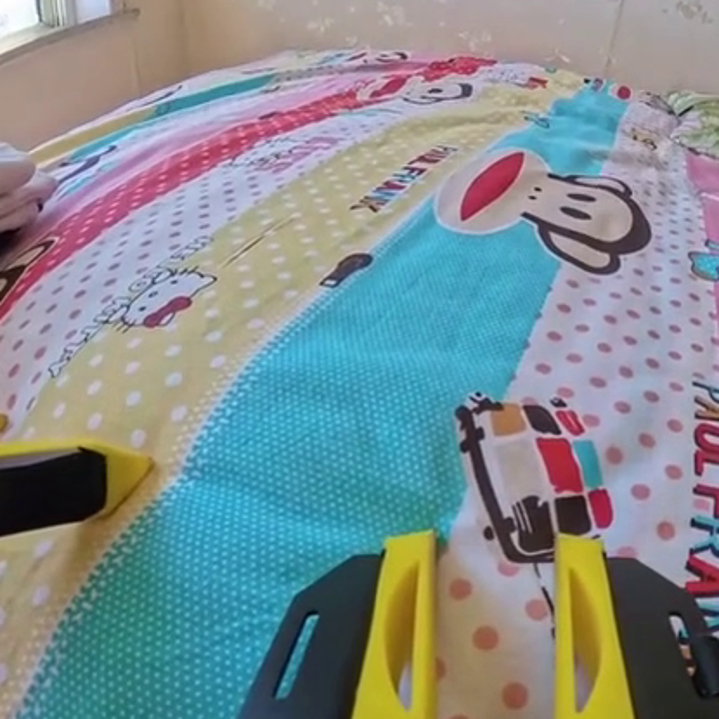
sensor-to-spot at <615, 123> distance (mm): 798
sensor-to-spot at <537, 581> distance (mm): 153
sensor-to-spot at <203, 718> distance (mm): 122
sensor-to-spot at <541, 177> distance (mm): 464
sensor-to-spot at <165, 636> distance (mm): 145
